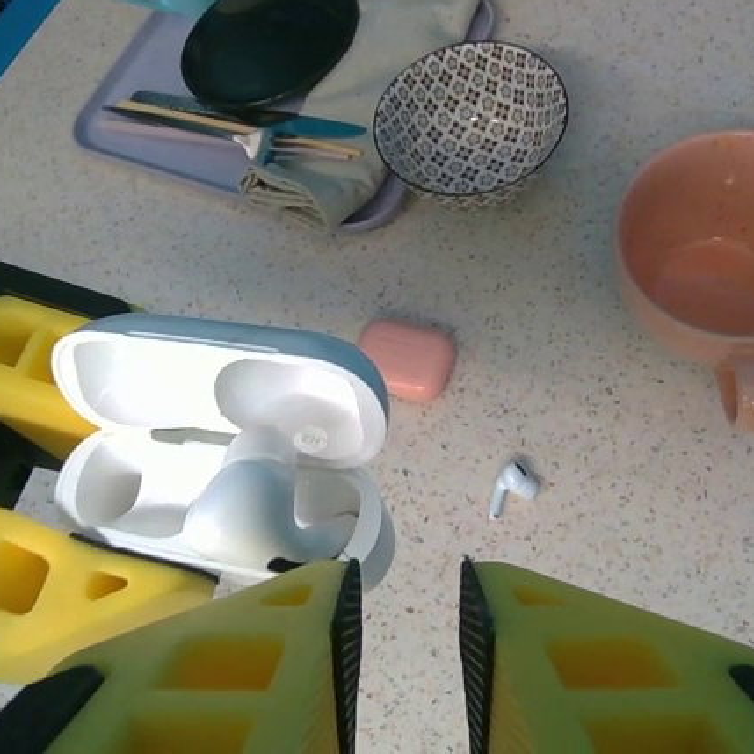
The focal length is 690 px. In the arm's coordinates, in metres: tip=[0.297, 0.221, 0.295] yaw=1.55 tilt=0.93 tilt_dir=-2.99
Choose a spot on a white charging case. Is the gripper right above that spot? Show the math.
White charging case: at (169, 385)
Where the gripper would land: (536, 651)
Error right in the picture: about -0.042 m
Error up in the picture: about 0.035 m
Picture right, in the arm's axes = (cos(yaw), sin(yaw)) = (cos(1.55), sin(1.55)) = (0.021, 1.000)
Picture up, in the arm's axes = (-sin(yaw), cos(yaw)) = (-1.000, 0.021)
Move = error right * picture right + error up * picture up = -0.042 * (0.021, 1.000) + 0.035 * (-1.000, 0.021) = (-0.036, -0.041) m
Target = tip + move = (0.297, 0.221) + (-0.036, -0.041) = (0.261, 0.180) m
Distance to move = sqrt((-0.036)^2 + (-0.041)^2) = 0.055 m
Lined up (within 0.02 m)? 0.055 >= 0.02, so no
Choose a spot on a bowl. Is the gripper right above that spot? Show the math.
Bowl: at (470, 122)
Where the gripper would land: (536, 651)
Error right in the picture: about -0.014 m
Error up in the picture: about 0.326 m
Picture right, in the arm's axes = (cos(yaw), sin(yaw)) = (cos(1.55), sin(1.55)) = (0.021, 1.000)
Picture up, in the arm's axes = (-sin(yaw), cos(yaw)) = (-1.000, 0.021)
Move = error right * picture right + error up * picture up = -0.014 * (0.021, 1.000) + 0.326 * (-1.000, 0.021) = (-0.326, -0.007) m
Target = tip + move = (0.297, 0.221) + (-0.326, -0.007) = (-0.029, 0.214) m
Distance to move = sqrt((-0.326)^2 + (-0.007)^2) = 0.326 m
Lined up (within 0.02 m)? 0.326 >= 0.02, so no
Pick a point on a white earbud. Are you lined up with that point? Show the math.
White earbud: at (512, 480)
Where the gripper would land: (536, 651)
Error right in the picture: about -0.005 m
Error up in the picture: about 0.084 m
Picture right, in the arm's axes = (cos(yaw), sin(yaw)) = (cos(1.55), sin(1.55)) = (0.021, 1.000)
Picture up, in the arm's axes = (-sin(yaw), cos(yaw)) = (-1.000, 0.021)
Move = error right * picture right + error up * picture up = -0.005 * (0.021, 1.000) + 0.084 * (-1.000, 0.021) = (-0.084, -0.003) m
Target = tip + move = (0.297, 0.221) + (-0.084, -0.003) = (0.213, 0.218) m
Distance to move = sqrt((-0.084)^2 + (-0.003)^2) = 0.084 m
Lined up (within 0.02 m)? 0.084 >= 0.02, so no
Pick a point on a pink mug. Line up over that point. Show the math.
Pink mug: at (746, 234)
Where the gripper would land: (536, 651)
Error right in the picture: about 0.138 m
Error up in the picture: about 0.214 m
Picture right, in the arm's axes = (cos(yaw), sin(yaw)) = (cos(1.55), sin(1.55)) = (0.021, 1.000)
Picture up, in the arm's axes = (-sin(yaw), cos(yaw)) = (-1.000, 0.021)
Move = error right * picture right + error up * picture up = 0.138 * (0.021, 1.000) + 0.214 * (-1.000, 0.021) = (-0.211, 0.142) m
Target = tip + move = (0.297, 0.221) + (-0.211, 0.142) = (0.086, 0.363) m
Distance to move = sqrt((-0.211)^2 + 0.142^2) = 0.254 m
Lined up to begin with (within 0.02 m)? 0.254 >= 0.02, so no
